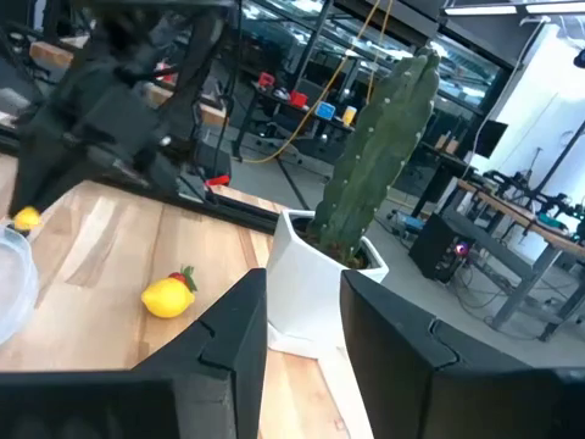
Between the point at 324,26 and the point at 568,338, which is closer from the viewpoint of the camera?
the point at 568,338

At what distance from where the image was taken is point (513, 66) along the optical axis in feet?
16.053

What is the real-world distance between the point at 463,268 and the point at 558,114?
2411 mm

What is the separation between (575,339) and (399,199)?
234.0 cm

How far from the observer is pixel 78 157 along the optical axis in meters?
0.296

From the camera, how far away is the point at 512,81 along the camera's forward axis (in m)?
4.840

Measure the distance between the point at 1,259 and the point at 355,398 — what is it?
404 millimetres

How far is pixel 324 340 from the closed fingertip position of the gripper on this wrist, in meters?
0.398

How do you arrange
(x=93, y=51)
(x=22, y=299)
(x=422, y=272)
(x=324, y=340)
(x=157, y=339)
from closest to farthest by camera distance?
(x=93, y=51) → (x=22, y=299) → (x=157, y=339) → (x=324, y=340) → (x=422, y=272)

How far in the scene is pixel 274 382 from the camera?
427mm

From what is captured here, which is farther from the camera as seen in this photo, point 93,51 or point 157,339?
point 157,339

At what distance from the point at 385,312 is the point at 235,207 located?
710mm

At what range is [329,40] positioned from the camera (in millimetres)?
4432

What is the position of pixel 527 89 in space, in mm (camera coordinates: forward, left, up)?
(4762, -2761, 1531)

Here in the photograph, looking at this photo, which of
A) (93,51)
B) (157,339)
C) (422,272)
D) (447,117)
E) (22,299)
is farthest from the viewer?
(447,117)

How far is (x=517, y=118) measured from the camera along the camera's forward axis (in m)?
4.814

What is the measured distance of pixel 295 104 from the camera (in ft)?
14.616

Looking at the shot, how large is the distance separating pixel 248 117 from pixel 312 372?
428.5 cm

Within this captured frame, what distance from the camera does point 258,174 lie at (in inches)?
160.37

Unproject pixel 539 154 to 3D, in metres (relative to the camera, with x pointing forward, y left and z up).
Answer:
(4.718, -2.870, 0.760)

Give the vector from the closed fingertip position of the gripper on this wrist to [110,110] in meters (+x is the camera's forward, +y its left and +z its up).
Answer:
(0.189, 0.146, 0.102)

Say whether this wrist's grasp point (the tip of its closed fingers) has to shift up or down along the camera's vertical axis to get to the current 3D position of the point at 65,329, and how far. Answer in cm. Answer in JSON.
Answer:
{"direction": "down", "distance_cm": 8.7}

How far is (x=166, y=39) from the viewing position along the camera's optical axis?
323mm

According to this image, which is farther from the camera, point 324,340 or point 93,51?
point 324,340

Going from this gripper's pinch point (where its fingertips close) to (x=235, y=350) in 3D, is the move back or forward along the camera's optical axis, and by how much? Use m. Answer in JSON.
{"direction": "back", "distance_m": 0.047}

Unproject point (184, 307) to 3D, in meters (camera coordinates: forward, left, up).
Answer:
(0.439, 0.121, -0.098)

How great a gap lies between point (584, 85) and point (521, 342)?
10.398 ft
